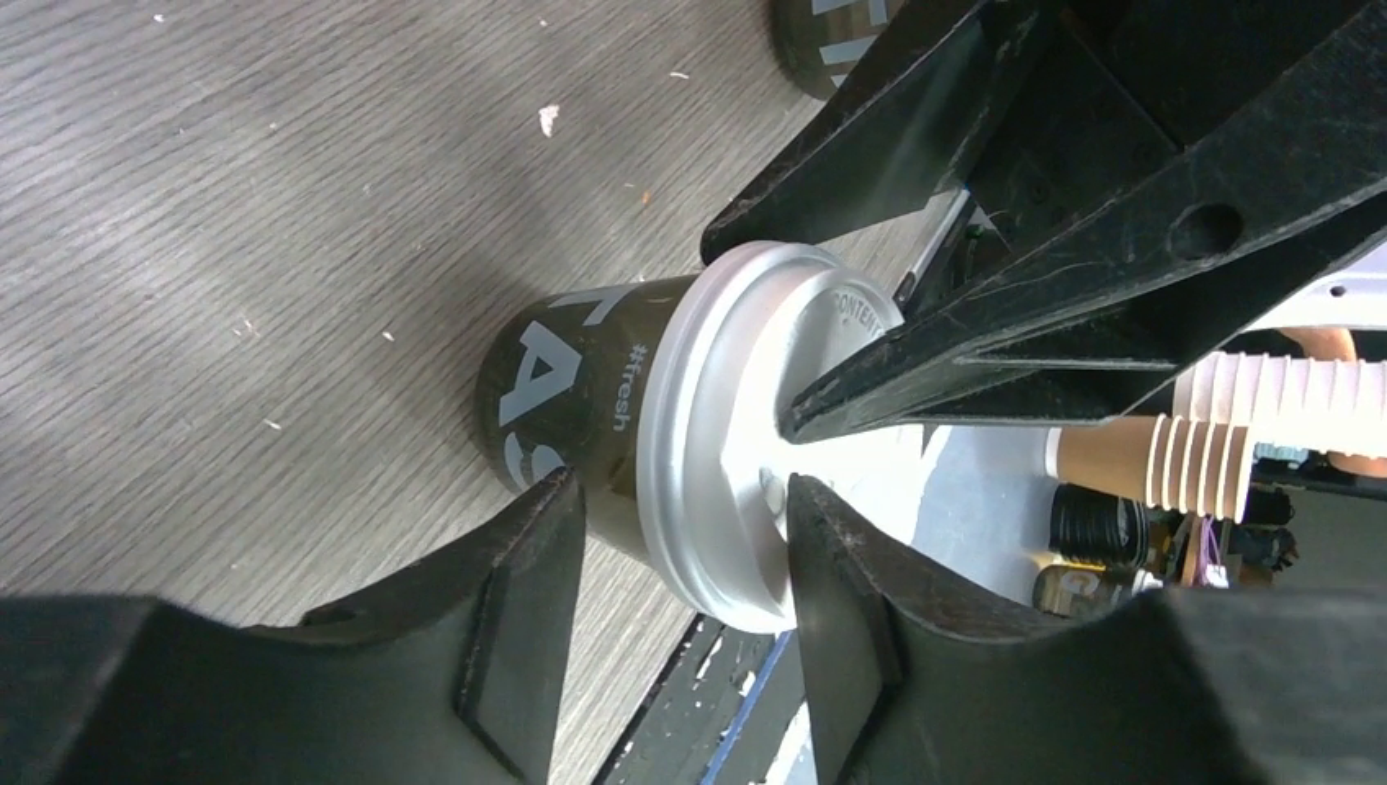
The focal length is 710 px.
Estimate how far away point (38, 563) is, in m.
0.134
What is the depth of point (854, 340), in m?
0.160
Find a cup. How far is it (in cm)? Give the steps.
Position in the image: (643, 375)
Endpoints: (664, 280), (757, 629)
Size in the image = √((757 - 664)² + (629 - 280)²) = 361 px
Actual size ≈ 7.9 cm
Depth = focal length × actual size / size in the image = 710 × 7.9 / 361 = 15.5 cm
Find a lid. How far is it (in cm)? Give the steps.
Position in the image: (777, 311)
Endpoints: (781, 244), (781, 628)
Size in the image = 628 - 244 = 384 px
Actual size ≈ 8.0 cm
Depth = focal length × actual size / size in the image = 710 × 8.0 / 384 = 14.8 cm
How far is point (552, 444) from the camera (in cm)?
16.5
